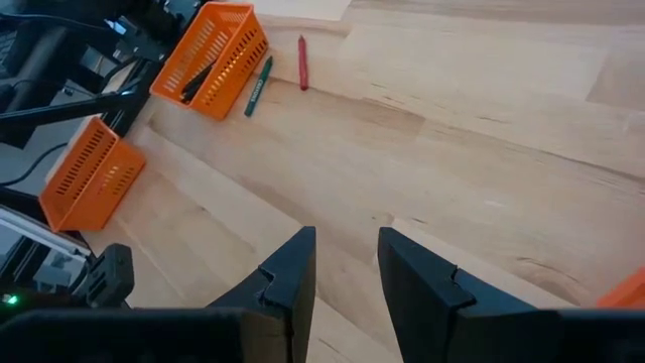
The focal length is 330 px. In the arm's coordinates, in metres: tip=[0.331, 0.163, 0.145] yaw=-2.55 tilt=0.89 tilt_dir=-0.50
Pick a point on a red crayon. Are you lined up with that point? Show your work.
Red crayon: at (300, 40)
Where the gripper would land if lowered vertically: (445, 284)
Offset right in the image ≈ -0.132 m
Offset up in the image ≈ 0.303 m
Image right, in the arm's axes = (cos(yaw), sin(yaw)) = (cos(-2.55), sin(-2.55)) = (-0.830, -0.558)
Image up, in the arm's axes = (-sin(yaw), cos(yaw)) = (0.558, -0.830)
Move = offset right × image right + offset up × image up = -0.132 × (-0.830, -0.558) + 0.303 × (0.558, -0.830) = (0.279, -0.178) m
New position = tip + move = (0.331, 0.163) + (0.279, -0.178) = (0.610, -0.015) m
Distance to move = √(0.279² + (-0.178)²) = 0.331 m
Lined up (within 0.02 m)? 0.331 ≥ 0.02, so no
